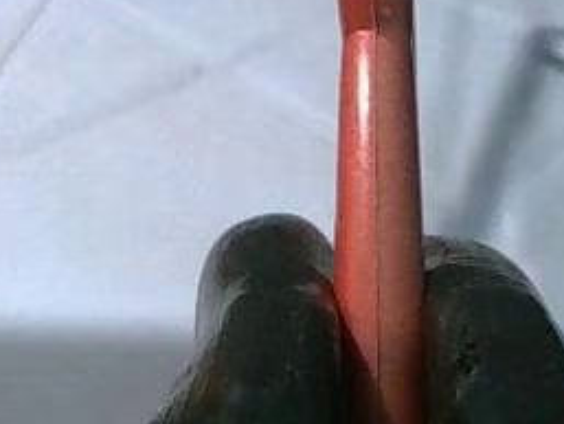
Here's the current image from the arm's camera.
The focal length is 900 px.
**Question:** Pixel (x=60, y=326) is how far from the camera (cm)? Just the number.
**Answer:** 20.0

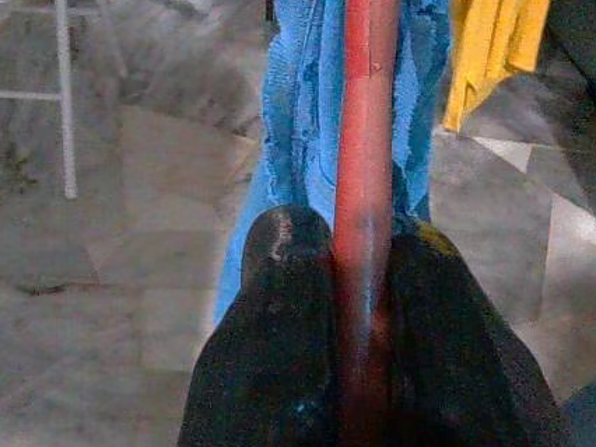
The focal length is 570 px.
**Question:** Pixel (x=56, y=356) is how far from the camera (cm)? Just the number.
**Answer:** 86.0

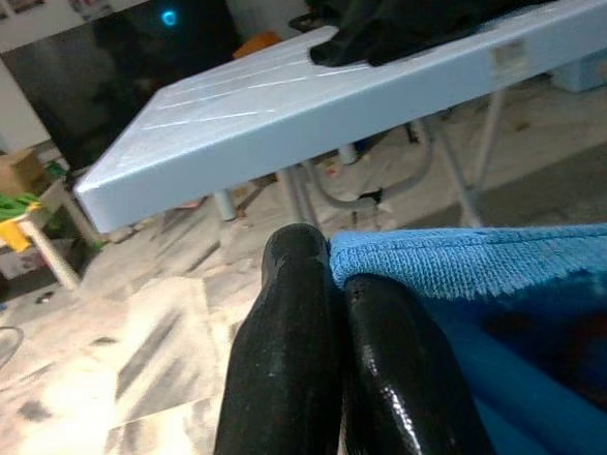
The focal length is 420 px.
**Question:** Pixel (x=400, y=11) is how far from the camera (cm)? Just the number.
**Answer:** 40.6

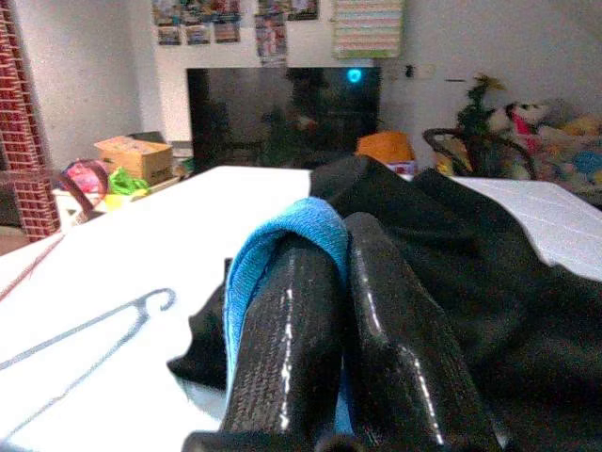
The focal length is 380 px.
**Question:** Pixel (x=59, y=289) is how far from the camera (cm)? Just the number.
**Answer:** 35.5

